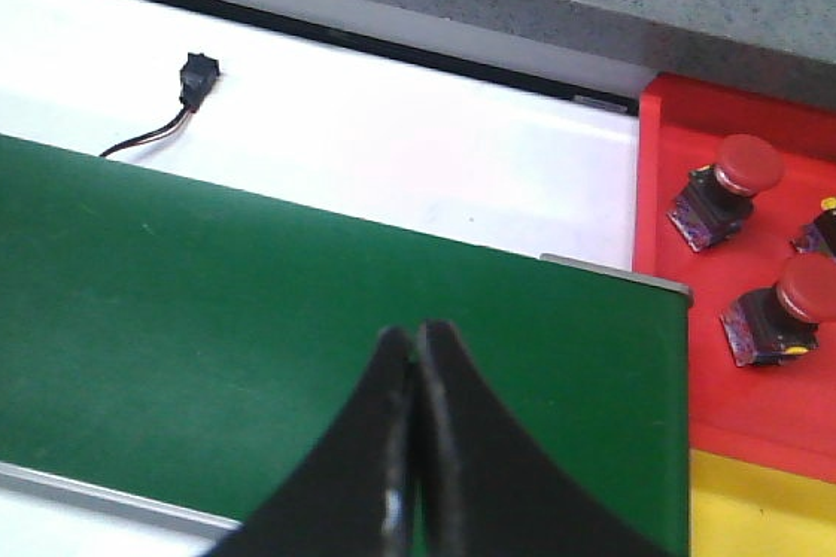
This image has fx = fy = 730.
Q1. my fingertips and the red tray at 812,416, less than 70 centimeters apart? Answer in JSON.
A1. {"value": true}

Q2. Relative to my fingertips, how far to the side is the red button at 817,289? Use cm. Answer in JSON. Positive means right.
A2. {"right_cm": 20.1}

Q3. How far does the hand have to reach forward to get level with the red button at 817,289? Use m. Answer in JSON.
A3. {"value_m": 0.223}

